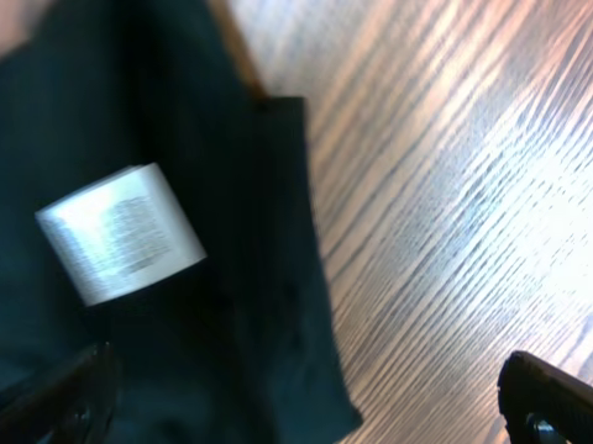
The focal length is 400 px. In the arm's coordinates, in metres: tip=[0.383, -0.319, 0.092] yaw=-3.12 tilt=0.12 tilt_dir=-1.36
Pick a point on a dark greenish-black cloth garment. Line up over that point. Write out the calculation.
Dark greenish-black cloth garment: pixel (117, 94)
Going straight down, the gripper lands at: (316, 228)
Offset right in the picture ≈ -0.082 m
Offset up in the picture ≈ 0.059 m
Picture right, in the arm's axes = (cos(yaw), sin(yaw)) = (cos(-3.12), sin(-3.12)) = (-1.000, -0.022)
Picture up, in the arm's axes = (-sin(yaw), cos(yaw)) = (0.022, -1.000)
Move = offset right × picture right + offset up × picture up = -0.082 × (-1.000, -0.022) + 0.059 × (0.022, -1.000) = (0.083, -0.057) m
Target = tip + move = (0.383, -0.319) + (0.083, -0.057) = (0.466, -0.376) m
Length of the move = √(0.083² + (-0.057)²) = 0.101 m
Already lined up (within 0.02 m)? 0.101 ≥ 0.02, so no
